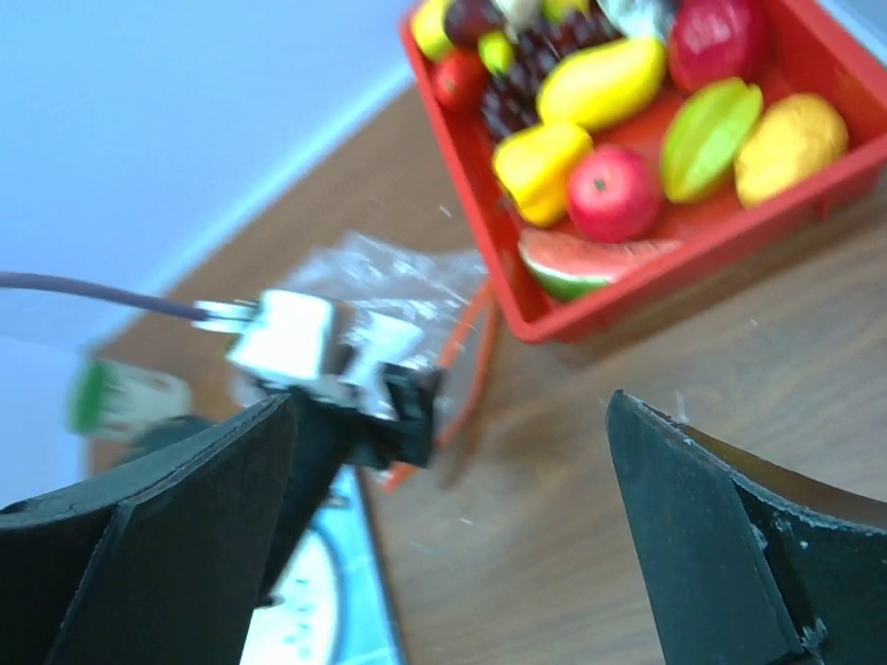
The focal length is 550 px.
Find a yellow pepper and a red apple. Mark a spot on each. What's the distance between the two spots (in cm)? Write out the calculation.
Yellow pepper: at (534, 160), depth ≈ 46.8 cm
Red apple: at (614, 190), depth ≈ 41.9 cm
Gap across the image ≈ 6.8 cm
Depth gap = 46.8 - 41.9 = 4.9 cm
Distance = sqrt(gap across the image^2 + depth gap^2) = sqrt(6.8^2 + 4.9^2) = 8.4 cm
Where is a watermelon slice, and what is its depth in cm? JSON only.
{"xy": [571, 266], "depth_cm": 45.5}
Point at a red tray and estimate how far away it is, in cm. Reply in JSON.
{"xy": [818, 56], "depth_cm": 35.9}
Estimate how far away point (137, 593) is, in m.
0.077
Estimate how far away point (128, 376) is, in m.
0.713
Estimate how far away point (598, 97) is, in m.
0.476
